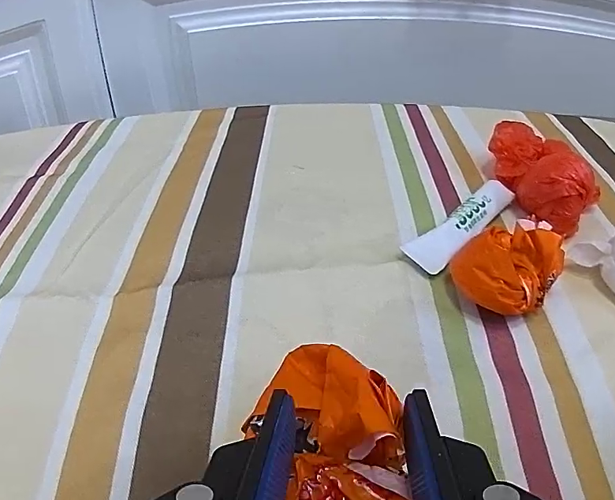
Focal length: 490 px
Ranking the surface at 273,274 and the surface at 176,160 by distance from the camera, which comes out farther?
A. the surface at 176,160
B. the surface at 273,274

A

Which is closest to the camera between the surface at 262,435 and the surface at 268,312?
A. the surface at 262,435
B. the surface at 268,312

A

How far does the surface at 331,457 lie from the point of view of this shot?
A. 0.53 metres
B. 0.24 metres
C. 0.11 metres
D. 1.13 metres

C

